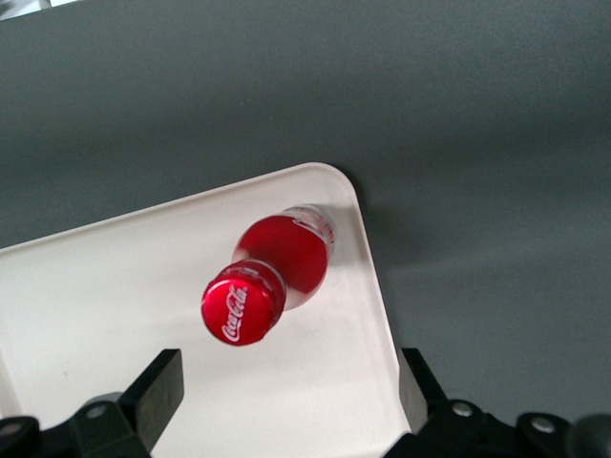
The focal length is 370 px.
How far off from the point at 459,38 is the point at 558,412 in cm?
31.8

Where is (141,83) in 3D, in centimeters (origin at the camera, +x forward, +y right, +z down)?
(30.5, -14.1, -12.2)

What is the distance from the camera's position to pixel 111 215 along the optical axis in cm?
32.3

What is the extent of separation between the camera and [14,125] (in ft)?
1.051

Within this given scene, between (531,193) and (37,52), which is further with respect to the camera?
(37,52)

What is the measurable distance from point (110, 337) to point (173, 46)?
0.264m

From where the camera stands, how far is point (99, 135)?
1.033 ft

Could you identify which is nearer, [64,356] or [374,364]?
[374,364]

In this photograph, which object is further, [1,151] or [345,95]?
[1,151]

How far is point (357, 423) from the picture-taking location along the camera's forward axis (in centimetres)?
32.4

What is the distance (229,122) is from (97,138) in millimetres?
118

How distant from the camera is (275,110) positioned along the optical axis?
29.9 centimetres

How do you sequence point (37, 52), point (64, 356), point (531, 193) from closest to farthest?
point (531, 193) < point (37, 52) < point (64, 356)

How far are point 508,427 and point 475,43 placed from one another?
278mm

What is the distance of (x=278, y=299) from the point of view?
0.145 metres

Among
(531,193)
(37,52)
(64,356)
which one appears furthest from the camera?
(64,356)

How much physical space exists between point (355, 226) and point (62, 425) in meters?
0.235

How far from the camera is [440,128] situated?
0.948 feet

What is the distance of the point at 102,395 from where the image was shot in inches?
13.60

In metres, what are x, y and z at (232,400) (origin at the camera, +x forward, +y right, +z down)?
(0.334, -0.071, 0.156)

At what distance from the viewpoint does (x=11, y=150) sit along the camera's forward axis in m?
0.324

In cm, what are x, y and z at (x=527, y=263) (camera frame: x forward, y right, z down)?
(29.6, 17.6, 2.8)

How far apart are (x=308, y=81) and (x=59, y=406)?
0.382 metres
